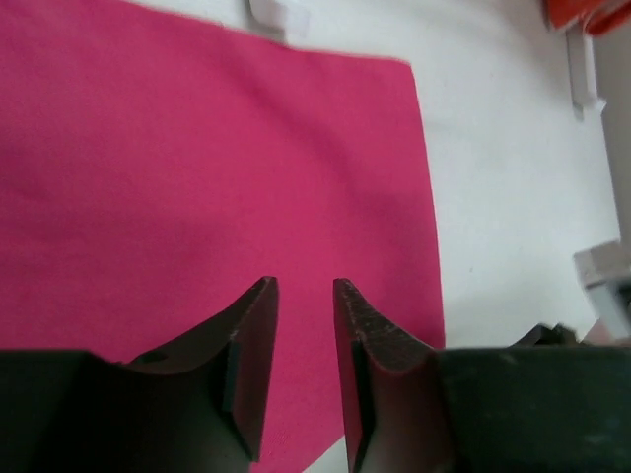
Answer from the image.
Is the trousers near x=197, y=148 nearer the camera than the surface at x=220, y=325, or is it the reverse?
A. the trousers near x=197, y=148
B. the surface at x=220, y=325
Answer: B
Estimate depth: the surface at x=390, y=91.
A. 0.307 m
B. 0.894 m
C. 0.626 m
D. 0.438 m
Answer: A
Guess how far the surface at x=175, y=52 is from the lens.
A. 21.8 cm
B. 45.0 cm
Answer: A
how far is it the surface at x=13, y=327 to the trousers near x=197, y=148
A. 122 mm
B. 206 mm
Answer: A
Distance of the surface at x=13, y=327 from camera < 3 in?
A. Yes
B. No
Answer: B
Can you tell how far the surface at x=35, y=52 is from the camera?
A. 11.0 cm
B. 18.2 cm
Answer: B
